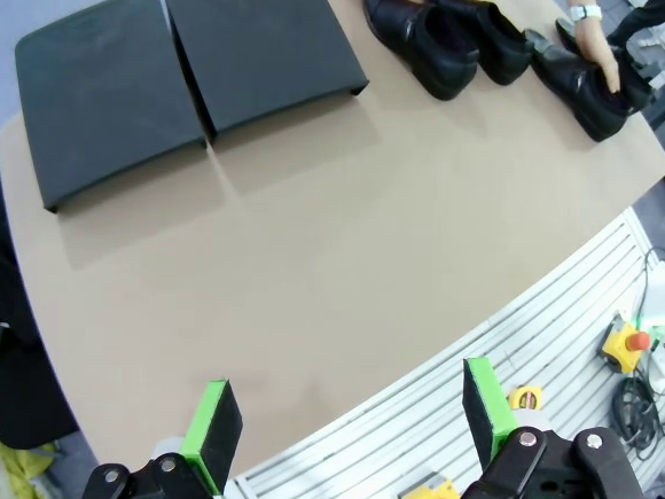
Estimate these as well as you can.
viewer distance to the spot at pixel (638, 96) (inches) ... 26.3
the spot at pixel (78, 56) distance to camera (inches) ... 16.5
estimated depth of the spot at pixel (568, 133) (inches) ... 26.1
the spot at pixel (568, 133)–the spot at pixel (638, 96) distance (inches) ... 9.3
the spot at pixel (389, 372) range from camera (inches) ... 19.1
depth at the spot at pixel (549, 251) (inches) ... 22.8
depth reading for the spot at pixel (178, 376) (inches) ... 17.3
